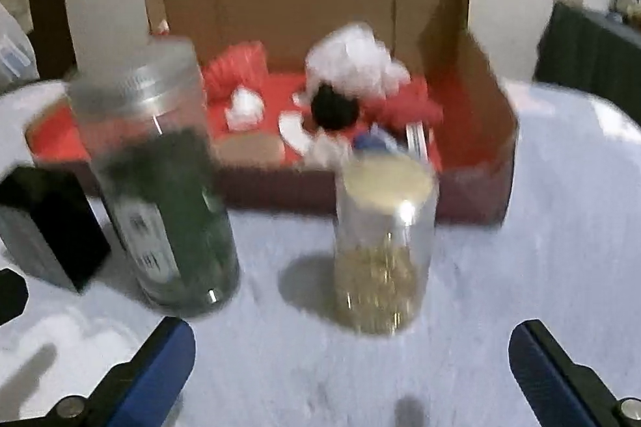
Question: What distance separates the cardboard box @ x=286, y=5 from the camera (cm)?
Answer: About 41 cm from the camera.

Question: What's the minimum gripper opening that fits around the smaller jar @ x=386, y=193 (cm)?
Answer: I'd say 4 cm.

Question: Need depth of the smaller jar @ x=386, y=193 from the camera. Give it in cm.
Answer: Maybe 15 cm.

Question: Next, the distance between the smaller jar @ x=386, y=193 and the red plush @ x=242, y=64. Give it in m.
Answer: Close to 0.28 m.

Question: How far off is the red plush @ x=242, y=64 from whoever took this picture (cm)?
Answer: I'd say 37 cm.

